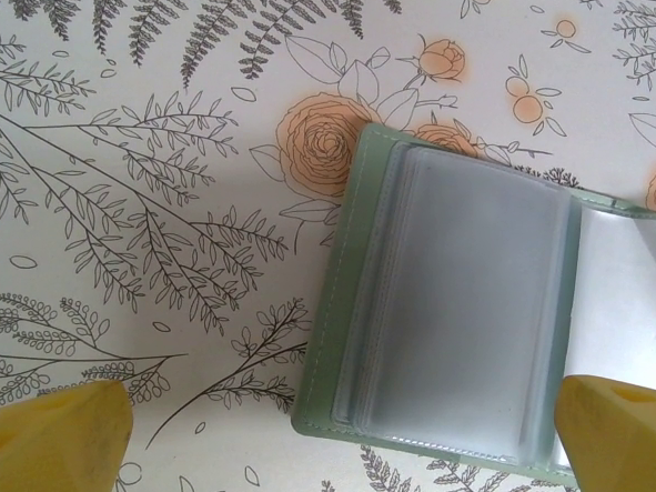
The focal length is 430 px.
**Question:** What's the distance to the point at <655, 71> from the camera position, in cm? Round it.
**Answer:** 18 cm

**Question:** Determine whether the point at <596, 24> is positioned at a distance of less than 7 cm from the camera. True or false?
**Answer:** false

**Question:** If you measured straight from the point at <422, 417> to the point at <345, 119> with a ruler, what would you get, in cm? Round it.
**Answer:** 10 cm

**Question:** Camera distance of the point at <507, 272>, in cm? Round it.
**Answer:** 15 cm

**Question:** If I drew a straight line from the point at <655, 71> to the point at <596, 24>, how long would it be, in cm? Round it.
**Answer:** 3 cm

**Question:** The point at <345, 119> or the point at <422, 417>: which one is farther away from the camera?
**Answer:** the point at <345, 119>

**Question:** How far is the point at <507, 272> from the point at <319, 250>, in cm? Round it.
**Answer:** 6 cm

